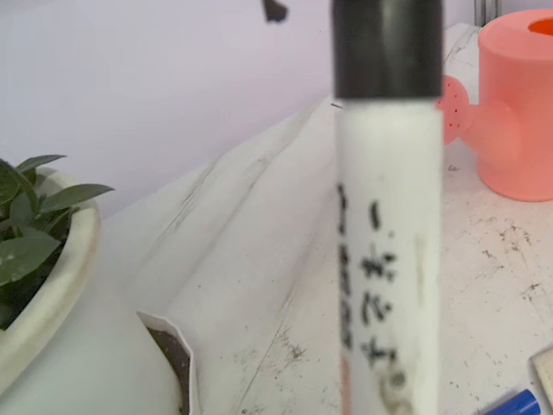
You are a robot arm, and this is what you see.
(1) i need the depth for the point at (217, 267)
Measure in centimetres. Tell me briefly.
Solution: It's roughly 38.5 cm from the lens.
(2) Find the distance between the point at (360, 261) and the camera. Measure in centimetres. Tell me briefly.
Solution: Depth: 4.7 cm.
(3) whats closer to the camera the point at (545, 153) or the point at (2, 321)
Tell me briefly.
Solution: the point at (2, 321)
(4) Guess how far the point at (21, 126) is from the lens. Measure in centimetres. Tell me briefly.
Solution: 42.8 cm or so.
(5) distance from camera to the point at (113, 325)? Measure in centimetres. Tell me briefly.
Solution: The depth is 23.2 cm.
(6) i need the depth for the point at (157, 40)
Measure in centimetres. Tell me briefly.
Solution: That's 44.6 cm.
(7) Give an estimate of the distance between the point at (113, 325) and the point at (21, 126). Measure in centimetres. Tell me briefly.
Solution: About 26.0 cm, straight-line.
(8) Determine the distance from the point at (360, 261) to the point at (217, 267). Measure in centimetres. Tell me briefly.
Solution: About 34.4 cm, straight-line.
